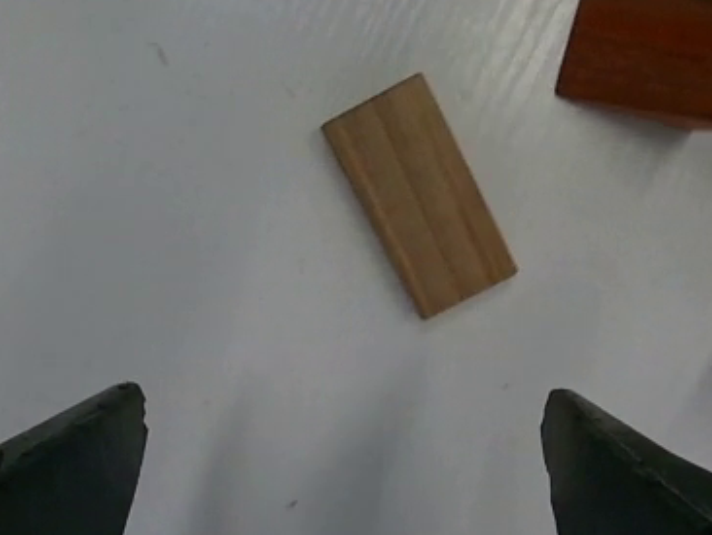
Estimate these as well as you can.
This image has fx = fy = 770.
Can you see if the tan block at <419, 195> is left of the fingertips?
No
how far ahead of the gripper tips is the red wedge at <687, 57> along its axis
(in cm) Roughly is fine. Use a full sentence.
The red wedge at <687, 57> lies ahead of the gripper tips, along the gripper axis, by 9 cm.
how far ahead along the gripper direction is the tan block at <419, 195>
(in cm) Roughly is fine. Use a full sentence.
The fingertips would draw even with the tan block at <419, 195> after a forward move of 7 cm.
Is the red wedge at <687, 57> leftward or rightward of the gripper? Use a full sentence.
Relative to the end effector, the red wedge at <687, 57> falls on the right.
